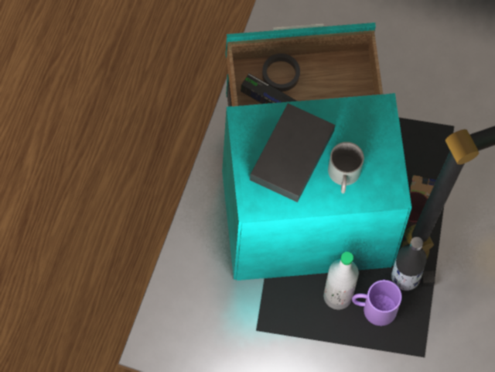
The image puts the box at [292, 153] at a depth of 17.1 ft.
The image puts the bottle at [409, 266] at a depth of 17.8 ft.
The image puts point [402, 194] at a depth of 17.2 ft.
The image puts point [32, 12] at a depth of 21.9 ft.
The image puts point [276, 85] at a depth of 17.9 ft.
